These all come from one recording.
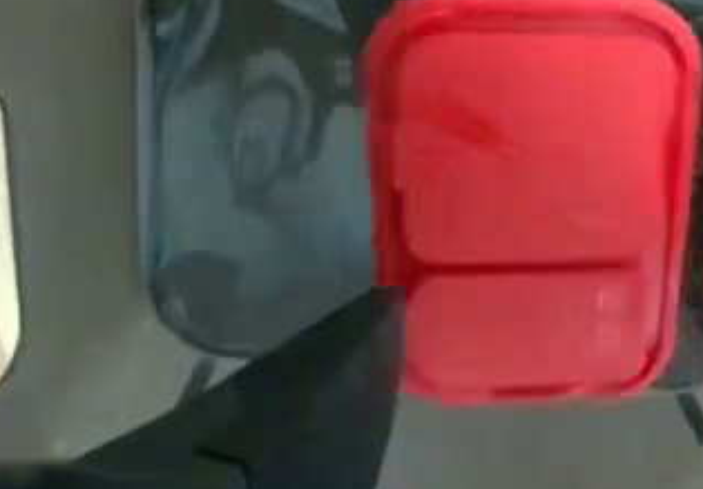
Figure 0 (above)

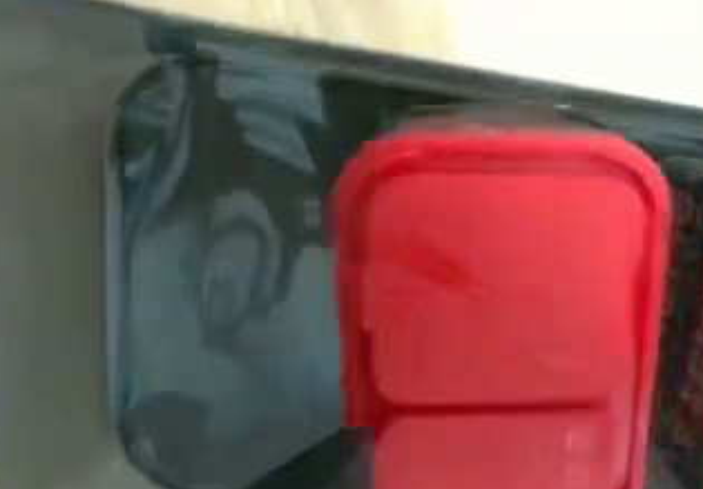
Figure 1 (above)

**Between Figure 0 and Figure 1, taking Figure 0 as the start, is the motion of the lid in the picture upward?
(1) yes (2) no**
2

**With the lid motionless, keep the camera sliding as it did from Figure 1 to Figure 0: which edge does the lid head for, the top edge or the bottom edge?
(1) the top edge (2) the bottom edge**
1

